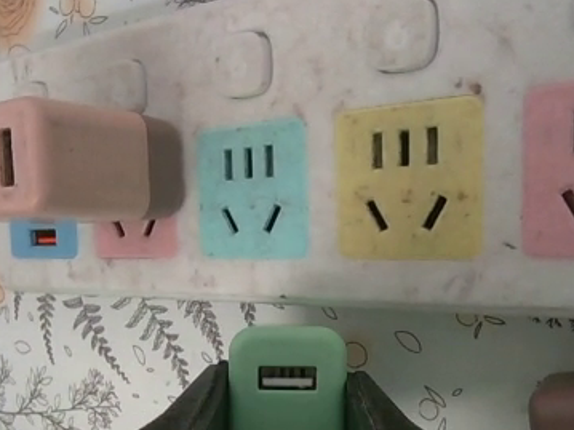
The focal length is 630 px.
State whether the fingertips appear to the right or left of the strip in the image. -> left
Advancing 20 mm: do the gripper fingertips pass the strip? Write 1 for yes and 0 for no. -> 0
